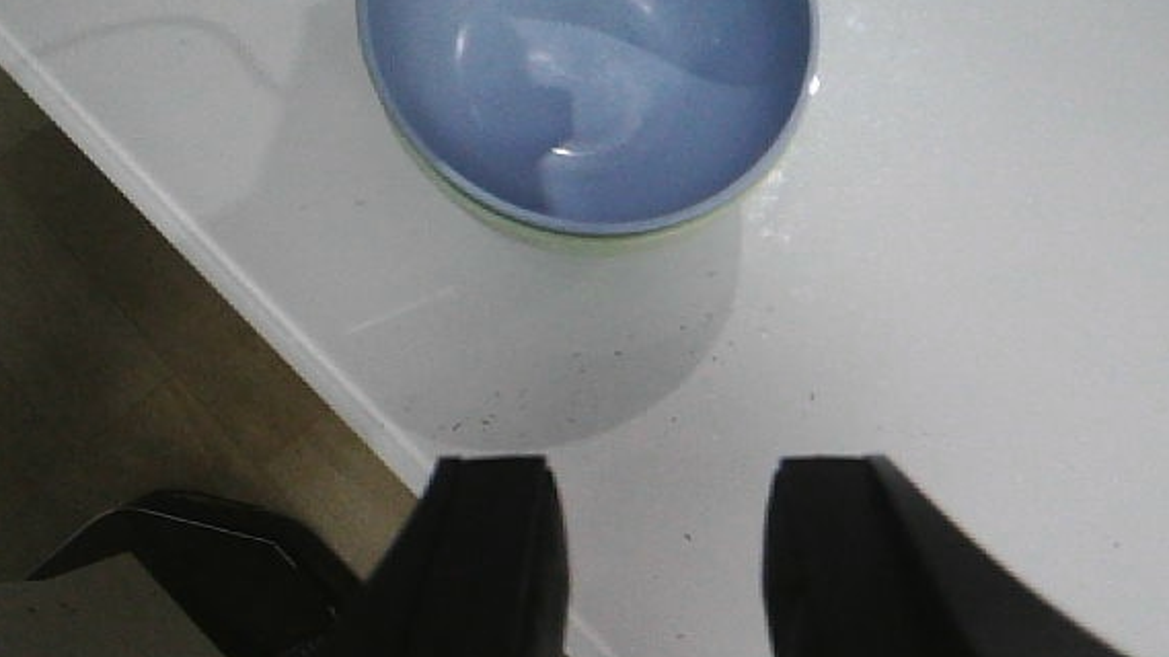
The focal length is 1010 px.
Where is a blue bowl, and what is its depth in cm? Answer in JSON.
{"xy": [590, 58], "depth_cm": 35.2}
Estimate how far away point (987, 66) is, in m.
0.384
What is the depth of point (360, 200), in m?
0.350
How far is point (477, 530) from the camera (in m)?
0.093
